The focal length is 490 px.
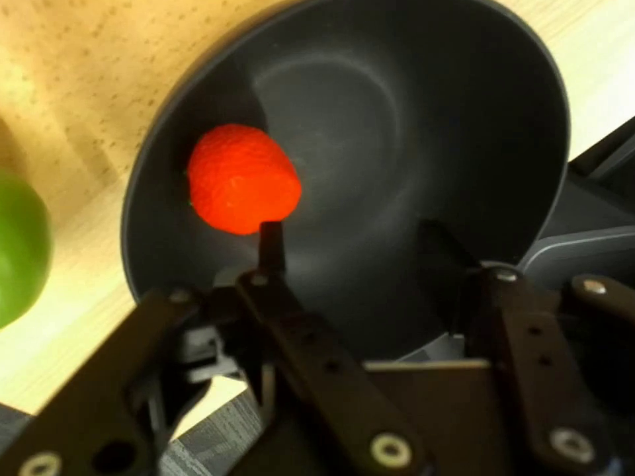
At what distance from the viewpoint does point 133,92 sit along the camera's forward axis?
0.19 metres

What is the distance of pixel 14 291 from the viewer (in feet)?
0.51

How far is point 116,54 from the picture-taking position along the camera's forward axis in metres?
0.18

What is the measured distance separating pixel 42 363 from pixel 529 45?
0.27 metres

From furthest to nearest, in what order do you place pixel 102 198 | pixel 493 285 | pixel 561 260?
pixel 561 260, pixel 102 198, pixel 493 285

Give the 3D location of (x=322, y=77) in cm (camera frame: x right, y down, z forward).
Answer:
(0.2, -6.7, 20.5)

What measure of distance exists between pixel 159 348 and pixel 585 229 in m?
1.20

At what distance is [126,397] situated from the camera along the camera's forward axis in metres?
0.08

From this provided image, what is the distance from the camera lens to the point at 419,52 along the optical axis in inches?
7.76

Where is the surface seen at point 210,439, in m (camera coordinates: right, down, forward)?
(-0.428, 0.809, 1.910)

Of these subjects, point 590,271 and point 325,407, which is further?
point 590,271

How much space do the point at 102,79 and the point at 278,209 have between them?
0.08 metres

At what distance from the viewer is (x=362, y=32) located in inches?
7.52

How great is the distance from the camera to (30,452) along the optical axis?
2.76 inches

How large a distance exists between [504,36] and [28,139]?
181 millimetres

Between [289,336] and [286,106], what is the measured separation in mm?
138

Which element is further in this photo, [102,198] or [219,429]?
[219,429]

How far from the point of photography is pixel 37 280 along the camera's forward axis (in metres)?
0.16

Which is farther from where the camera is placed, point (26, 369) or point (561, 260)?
point (561, 260)

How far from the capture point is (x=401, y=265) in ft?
0.83

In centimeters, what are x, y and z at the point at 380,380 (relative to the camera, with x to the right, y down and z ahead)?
(1.1, 2.6, 9.1)

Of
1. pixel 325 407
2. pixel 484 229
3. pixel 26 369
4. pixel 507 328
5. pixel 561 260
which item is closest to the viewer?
pixel 325 407

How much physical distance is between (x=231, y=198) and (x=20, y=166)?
0.09 m
